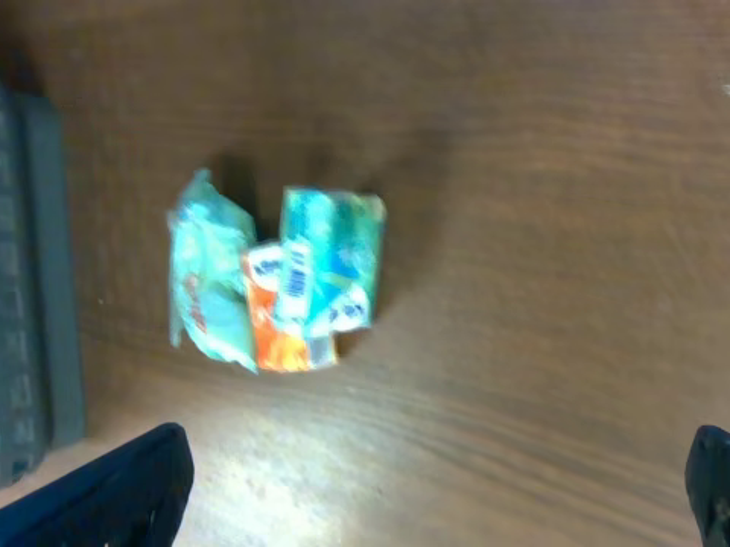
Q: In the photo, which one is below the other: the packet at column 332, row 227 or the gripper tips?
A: The gripper tips
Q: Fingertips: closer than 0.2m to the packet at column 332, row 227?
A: Yes
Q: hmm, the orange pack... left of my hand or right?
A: Left
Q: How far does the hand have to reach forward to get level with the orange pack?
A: Roughly 0.169m
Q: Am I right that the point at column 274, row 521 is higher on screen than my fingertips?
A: No
